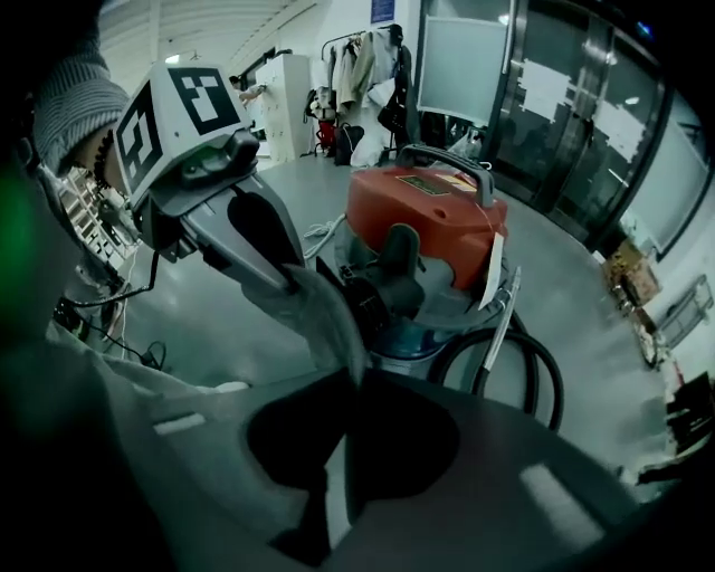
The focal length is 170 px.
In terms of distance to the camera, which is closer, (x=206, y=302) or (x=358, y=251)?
(x=358, y=251)

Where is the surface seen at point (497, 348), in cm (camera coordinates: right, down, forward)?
(42.5, 19.0, 41.1)

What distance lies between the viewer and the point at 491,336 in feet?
1.552

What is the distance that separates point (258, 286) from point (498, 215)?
26.5 cm

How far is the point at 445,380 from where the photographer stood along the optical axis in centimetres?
42.2

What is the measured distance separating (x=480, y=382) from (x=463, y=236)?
0.450 m

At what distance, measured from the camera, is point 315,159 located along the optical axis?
1.865m

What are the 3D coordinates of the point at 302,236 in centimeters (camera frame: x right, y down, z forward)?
(-28.5, -25.2, 81.3)

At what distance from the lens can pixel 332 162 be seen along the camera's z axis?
1.716 m

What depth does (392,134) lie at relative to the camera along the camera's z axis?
4.744ft

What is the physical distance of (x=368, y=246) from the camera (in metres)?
0.188

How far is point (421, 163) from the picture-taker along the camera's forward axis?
154.3cm

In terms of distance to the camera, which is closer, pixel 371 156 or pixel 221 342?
pixel 221 342

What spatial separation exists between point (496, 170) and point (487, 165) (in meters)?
0.283

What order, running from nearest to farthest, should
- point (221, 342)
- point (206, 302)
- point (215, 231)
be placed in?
point (215, 231), point (221, 342), point (206, 302)

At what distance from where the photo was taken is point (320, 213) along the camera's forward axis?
3.099 feet

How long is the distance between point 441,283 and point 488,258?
0.060m
